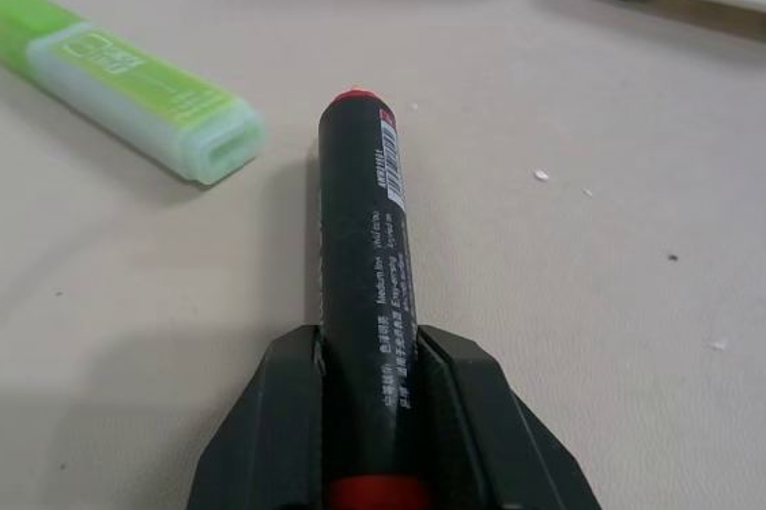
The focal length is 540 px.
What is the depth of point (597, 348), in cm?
10.9
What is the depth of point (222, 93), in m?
0.136
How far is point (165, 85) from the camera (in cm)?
13.8
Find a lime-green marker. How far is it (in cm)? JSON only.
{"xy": [192, 125], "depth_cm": 12.8}
